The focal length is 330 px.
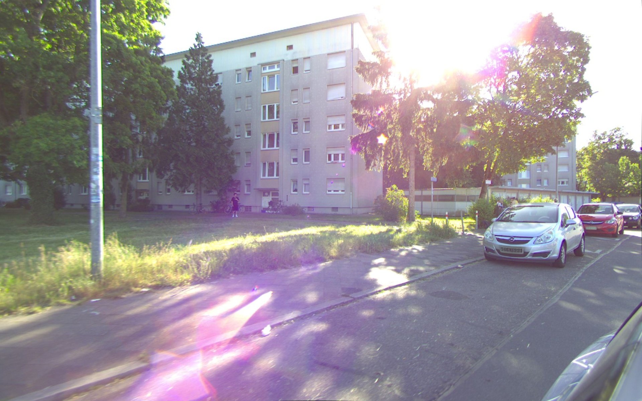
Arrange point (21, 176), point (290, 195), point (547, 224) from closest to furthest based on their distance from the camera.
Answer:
point (547, 224), point (21, 176), point (290, 195)

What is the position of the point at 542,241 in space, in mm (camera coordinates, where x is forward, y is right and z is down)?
(7457, 5071, 967)

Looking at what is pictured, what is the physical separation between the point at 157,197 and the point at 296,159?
642 inches

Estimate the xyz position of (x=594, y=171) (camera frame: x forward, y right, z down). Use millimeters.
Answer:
(61484, 51488, -4532)

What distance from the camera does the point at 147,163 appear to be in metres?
22.2

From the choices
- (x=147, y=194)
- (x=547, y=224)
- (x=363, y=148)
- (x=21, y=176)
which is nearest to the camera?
(x=547, y=224)

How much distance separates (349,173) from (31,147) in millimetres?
21209

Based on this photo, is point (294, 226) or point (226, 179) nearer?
point (294, 226)

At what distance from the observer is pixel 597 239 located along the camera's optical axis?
1292 centimetres

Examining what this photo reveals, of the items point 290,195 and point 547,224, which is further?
point 290,195

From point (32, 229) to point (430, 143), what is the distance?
19.1m

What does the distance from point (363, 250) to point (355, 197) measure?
62.5 ft

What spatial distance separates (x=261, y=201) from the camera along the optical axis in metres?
31.7

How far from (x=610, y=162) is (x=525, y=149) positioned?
42514mm

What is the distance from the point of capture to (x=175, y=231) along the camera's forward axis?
46.0ft

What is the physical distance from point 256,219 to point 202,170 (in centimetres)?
1013

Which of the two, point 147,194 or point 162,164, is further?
point 147,194

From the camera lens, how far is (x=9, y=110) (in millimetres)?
17947

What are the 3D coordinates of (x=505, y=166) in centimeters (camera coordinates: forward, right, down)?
(1984, 1127, -172)

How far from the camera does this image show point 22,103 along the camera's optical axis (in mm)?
15661

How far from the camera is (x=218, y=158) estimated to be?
27.7 metres

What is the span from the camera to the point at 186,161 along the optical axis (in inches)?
1121

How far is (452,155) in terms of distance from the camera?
725 inches
